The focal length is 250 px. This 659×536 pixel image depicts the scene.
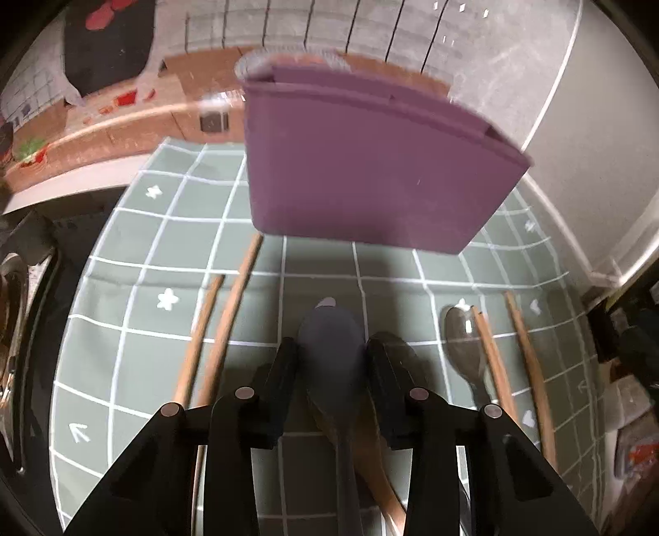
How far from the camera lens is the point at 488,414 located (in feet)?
0.196

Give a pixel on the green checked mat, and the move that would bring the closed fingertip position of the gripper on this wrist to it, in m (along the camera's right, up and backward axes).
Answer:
[164,230], offset (-0.124, 0.071, -0.027)

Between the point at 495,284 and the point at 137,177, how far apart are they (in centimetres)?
33.9

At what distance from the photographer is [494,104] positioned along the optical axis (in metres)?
0.202

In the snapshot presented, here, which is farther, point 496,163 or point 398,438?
point 496,163

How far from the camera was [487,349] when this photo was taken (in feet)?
0.487

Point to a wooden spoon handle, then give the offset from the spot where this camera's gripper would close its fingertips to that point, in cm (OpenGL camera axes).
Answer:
(379, 473), offset (2.4, -6.1, 3.5)

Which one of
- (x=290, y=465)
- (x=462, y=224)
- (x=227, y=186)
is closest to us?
(x=290, y=465)

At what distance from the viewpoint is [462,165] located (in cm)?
12.3

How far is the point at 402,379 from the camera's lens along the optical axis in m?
0.086

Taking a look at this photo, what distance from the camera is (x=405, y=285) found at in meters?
0.168

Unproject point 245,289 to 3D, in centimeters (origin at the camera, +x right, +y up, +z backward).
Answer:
(-5.1, -0.6, -14.6)

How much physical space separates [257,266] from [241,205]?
6.3 cm

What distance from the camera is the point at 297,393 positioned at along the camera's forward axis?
11.9 centimetres

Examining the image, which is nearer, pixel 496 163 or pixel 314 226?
pixel 496 163

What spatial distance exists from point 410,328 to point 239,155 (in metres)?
0.223

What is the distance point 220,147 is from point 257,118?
0.160 metres

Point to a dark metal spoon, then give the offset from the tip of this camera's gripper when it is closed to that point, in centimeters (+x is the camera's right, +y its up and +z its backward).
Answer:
[463,351], offset (8.8, -1.3, -1.6)

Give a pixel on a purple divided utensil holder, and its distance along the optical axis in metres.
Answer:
(370, 173), 0.132 metres

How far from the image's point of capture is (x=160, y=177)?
0.179m

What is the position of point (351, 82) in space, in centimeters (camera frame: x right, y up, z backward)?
(1.5, 14.1, -14.1)

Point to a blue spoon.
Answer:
[331,342]

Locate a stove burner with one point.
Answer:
[12,330]
